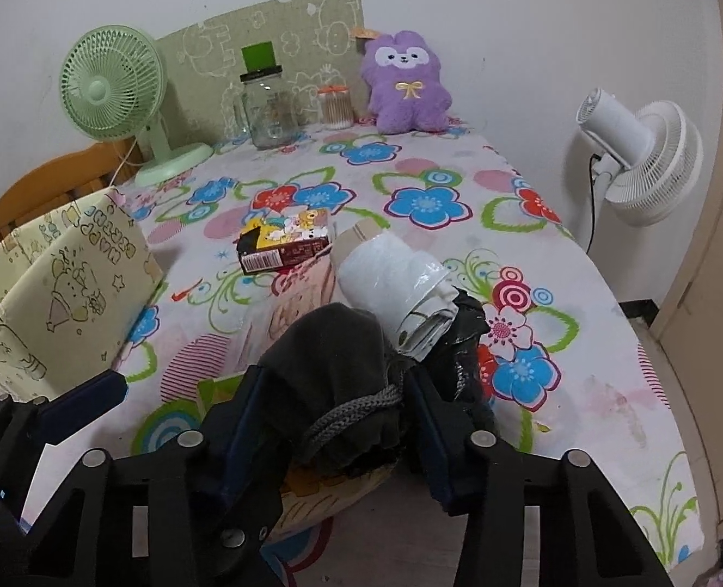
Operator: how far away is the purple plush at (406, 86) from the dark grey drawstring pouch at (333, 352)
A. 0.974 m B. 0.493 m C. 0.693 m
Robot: B. 0.493 m
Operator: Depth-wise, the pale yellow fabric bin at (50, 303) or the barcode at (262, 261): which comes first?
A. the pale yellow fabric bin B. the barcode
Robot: A. the pale yellow fabric bin
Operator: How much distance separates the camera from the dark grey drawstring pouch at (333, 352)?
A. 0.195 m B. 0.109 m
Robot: B. 0.109 m
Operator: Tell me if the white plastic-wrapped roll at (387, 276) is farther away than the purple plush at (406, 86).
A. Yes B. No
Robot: B. No
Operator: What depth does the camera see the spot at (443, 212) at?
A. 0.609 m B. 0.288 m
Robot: B. 0.288 m
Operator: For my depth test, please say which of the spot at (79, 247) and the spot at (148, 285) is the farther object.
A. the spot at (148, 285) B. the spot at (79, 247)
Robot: A. the spot at (148, 285)
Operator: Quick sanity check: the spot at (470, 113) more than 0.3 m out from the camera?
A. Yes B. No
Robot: A. Yes
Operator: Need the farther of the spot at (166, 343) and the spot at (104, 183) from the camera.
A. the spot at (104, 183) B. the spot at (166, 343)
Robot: A. the spot at (104, 183)
